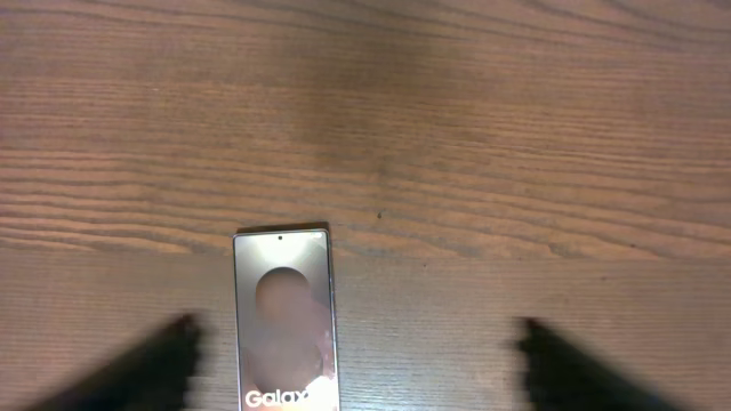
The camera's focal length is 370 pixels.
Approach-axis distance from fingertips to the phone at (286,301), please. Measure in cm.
The remaining forward travel before the fingers are even with the phone at (286,301) is 15.9 centimeters.
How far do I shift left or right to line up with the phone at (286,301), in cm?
Centering the tool tip on the phone at (286,301) calls for a sideways translation of 6.5 centimeters to the left.
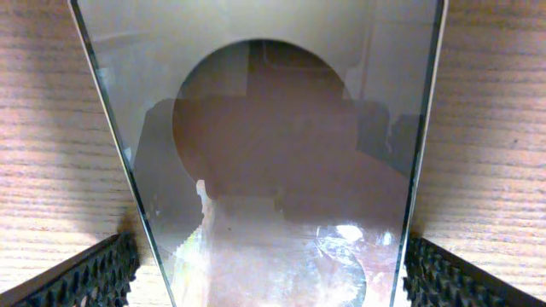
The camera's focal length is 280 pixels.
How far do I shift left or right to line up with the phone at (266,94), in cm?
Centering the tool tip on the phone at (266,94) calls for a sideways translation of 0.1 centimeters to the left.
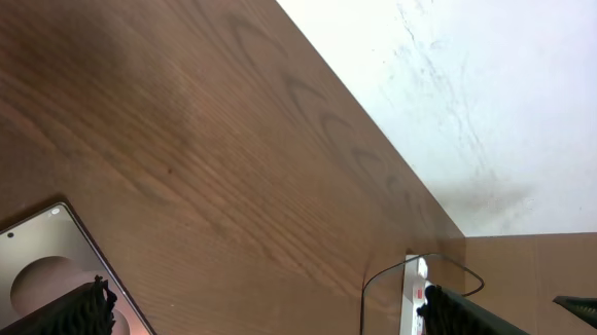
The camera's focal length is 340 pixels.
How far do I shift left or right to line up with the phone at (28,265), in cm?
Centering the tool tip on the phone at (28,265) calls for a sideways translation of 17.0 centimeters to the left.
